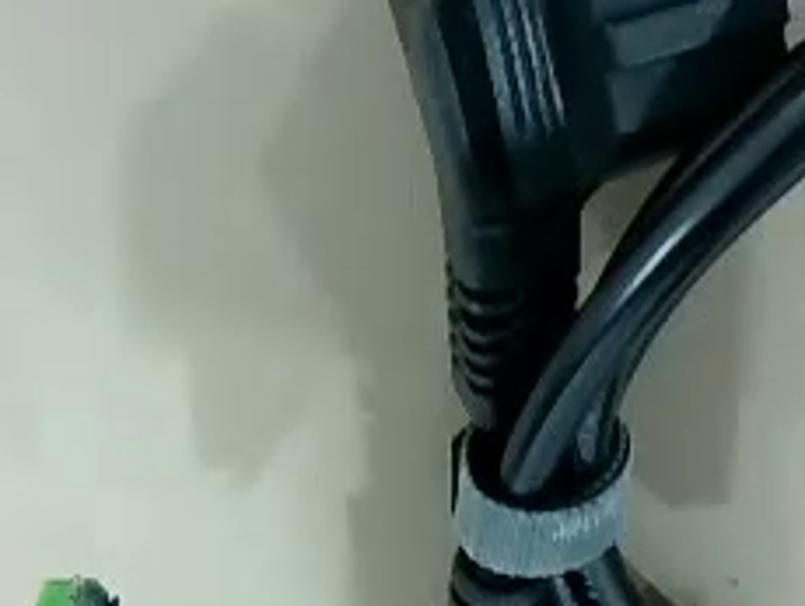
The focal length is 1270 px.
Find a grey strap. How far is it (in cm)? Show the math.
Position in the image: (519, 544)
Opposite edges: (453, 512), (628, 508)
Span in pixels = sqrt((628 - 453)^2 + (512 - 508)^2) = 175 px
True span ≈ 2.0 cm
Distance = focal length * true span / span in pixels = 1270 * 2.0 / 175 = 14.5 cm
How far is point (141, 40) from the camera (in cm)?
15.0
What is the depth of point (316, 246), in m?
0.157
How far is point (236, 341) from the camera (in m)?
0.163
